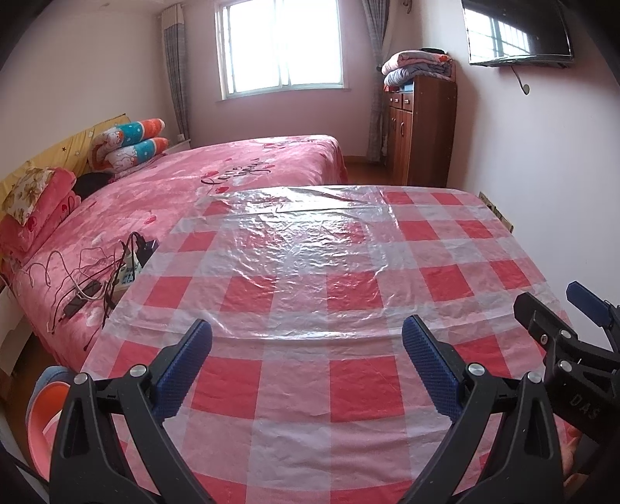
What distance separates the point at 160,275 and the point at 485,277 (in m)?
0.44

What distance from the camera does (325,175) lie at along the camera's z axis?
1014 mm

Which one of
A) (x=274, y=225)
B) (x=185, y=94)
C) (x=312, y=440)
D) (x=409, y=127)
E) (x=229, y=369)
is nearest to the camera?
(x=312, y=440)

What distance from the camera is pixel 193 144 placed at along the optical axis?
2587 millimetres

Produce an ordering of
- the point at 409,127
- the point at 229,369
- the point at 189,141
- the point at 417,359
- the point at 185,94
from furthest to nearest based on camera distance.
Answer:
the point at 189,141 > the point at 185,94 > the point at 409,127 > the point at 229,369 > the point at 417,359

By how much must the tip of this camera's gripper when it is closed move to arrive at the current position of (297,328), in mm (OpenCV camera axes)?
(-8, 36, 85)

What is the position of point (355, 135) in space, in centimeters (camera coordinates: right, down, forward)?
(54.1, -128.2, 233.9)

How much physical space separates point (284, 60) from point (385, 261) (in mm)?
2750

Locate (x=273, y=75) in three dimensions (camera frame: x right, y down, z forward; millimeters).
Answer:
(-369, -2005, 2125)

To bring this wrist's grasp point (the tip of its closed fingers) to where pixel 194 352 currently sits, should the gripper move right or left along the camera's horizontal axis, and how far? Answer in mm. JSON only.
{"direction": "left", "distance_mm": 49}

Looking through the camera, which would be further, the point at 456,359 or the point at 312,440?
the point at 312,440

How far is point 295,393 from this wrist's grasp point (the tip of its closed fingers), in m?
0.08

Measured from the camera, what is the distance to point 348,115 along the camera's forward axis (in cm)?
221.9

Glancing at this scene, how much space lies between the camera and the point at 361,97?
2.07m

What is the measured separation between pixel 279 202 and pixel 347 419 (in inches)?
14.52

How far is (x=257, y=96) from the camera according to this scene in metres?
2.21

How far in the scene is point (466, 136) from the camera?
1044 mm

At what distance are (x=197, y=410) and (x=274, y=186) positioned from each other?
674mm

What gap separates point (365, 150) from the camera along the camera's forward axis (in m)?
2.42

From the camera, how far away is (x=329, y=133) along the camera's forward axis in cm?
236.8

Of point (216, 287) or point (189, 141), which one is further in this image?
point (189, 141)

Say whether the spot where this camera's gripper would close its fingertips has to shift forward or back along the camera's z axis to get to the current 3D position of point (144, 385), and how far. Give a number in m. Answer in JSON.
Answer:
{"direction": "back", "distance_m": 0.074}

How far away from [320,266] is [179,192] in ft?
2.59

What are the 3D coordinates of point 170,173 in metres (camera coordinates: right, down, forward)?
(-0.753, -0.439, 1.112)

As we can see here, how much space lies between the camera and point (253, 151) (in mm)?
1243

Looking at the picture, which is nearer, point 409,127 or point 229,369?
point 229,369

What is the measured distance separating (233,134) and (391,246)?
2.77m
